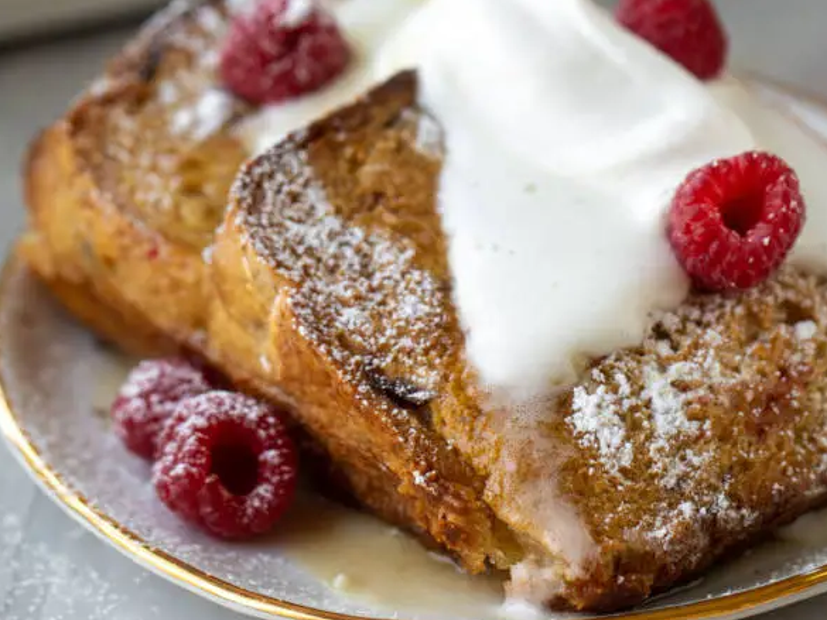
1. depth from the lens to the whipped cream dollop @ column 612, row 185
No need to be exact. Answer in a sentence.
The whipped cream dollop @ column 612, row 185 has a depth from the camera of 57 centimeters.
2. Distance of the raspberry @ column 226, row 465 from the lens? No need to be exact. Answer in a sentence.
Along the camera's viewing axis, the raspberry @ column 226, row 465 is 56 centimeters out.
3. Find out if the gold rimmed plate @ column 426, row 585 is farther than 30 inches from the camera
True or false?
false
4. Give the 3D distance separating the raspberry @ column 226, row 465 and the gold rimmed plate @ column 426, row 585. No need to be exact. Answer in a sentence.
From the raspberry @ column 226, row 465 to the gold rimmed plate @ column 426, row 585 it is 4 centimeters.
